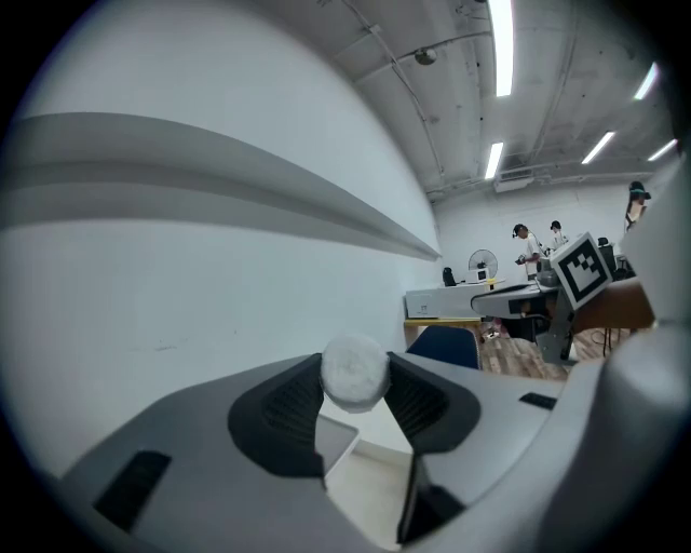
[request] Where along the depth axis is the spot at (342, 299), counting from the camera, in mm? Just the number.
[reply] 732
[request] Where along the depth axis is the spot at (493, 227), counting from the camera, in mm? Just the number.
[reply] 3276
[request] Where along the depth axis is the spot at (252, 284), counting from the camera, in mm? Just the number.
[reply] 419
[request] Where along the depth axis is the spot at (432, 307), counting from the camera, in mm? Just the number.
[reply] 1233
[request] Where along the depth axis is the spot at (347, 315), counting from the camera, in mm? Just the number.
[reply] 741
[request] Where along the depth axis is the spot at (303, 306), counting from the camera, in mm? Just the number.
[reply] 555
